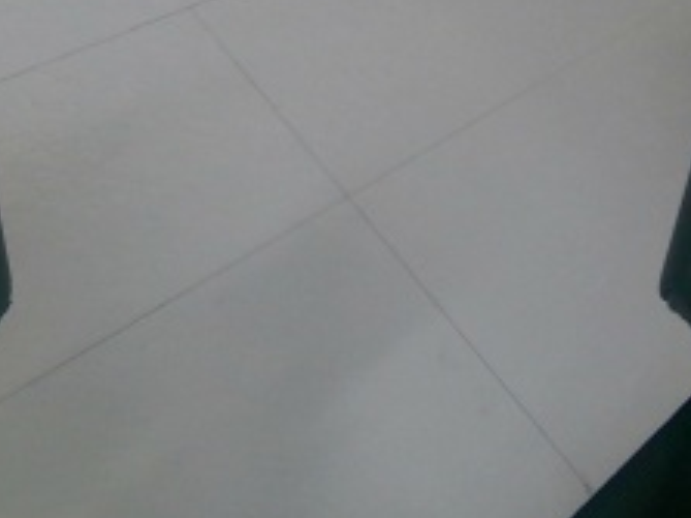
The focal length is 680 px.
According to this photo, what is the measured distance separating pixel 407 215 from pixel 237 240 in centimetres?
5.5

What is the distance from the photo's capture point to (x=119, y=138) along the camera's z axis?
8.05 inches

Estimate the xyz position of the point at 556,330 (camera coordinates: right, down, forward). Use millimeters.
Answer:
(63, 21, 210)

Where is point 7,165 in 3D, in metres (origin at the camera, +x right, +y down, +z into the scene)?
(-0.101, -0.028, 0.192)

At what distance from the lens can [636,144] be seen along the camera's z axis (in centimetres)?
25.1

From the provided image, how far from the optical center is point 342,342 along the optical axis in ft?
0.629

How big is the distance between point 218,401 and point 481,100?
0.467ft

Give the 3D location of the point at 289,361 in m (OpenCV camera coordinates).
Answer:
(-0.016, 0.028, 0.186)

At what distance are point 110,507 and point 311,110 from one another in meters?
0.136

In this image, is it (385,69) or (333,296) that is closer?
(333,296)

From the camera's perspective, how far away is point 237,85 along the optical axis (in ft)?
0.733

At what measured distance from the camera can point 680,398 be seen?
20.9 cm

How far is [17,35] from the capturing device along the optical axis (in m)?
0.212

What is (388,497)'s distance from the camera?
0.579 ft

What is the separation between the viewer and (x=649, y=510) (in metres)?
0.191

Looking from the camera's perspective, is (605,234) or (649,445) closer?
(649,445)

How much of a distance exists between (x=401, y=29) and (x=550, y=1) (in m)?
0.069

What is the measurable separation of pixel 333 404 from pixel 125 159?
0.316ft

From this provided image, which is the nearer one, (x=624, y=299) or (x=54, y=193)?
(x=54, y=193)

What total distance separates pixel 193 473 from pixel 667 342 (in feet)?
0.487

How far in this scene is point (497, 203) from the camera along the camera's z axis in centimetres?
22.6

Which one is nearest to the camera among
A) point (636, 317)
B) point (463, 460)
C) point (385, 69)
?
point (463, 460)

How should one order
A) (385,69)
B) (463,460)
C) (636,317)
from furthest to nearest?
(385,69) > (636,317) > (463,460)
